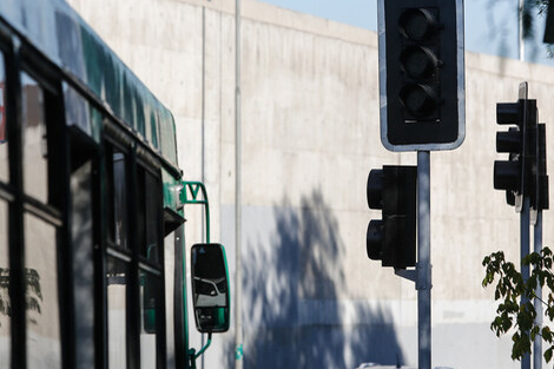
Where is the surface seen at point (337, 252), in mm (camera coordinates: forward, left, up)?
(65734, -1509, -1699)

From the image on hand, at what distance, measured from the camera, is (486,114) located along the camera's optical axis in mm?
75537

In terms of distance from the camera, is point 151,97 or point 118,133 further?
point 151,97

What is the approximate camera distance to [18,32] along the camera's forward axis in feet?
24.5

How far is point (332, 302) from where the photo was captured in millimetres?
65560

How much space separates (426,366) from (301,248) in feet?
157

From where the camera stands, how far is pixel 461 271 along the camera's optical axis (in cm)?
7340

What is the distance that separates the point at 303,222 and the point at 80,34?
177ft

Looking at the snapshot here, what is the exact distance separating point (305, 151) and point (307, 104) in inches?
45.1

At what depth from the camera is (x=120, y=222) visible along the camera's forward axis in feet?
34.1

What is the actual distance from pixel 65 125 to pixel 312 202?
5560 centimetres

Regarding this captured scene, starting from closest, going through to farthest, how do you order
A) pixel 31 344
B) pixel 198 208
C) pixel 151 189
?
pixel 31 344
pixel 151 189
pixel 198 208

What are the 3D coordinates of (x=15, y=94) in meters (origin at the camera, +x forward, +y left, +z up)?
(7.40, 0.73, 0.25)

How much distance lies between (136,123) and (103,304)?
246 centimetres

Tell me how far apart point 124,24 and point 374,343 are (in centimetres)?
1739

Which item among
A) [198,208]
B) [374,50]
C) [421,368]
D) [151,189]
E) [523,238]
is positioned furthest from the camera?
[374,50]

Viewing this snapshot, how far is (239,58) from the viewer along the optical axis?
57.2 m

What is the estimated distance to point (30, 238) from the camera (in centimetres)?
757

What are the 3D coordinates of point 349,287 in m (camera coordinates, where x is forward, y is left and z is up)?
(66.52, -1.82, -2.58)

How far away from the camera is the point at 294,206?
6291 cm

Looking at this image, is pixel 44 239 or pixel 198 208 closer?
pixel 44 239

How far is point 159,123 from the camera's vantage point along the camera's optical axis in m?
13.7
